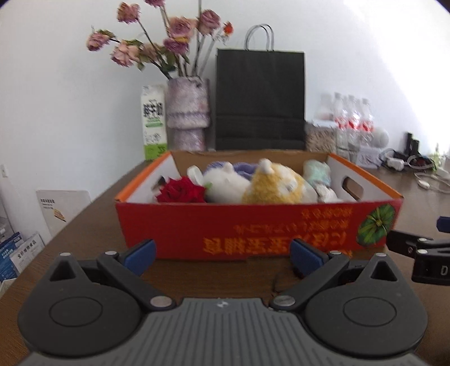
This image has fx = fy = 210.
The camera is 157 mm above the table.
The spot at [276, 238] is 34 mm above the table.
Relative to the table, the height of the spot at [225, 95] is 186 mm.
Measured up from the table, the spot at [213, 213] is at 64 mm.
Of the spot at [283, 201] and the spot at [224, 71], the spot at [283, 201] is lower.
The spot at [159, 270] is 0 mm above the table.
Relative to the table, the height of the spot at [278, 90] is 205 mm.
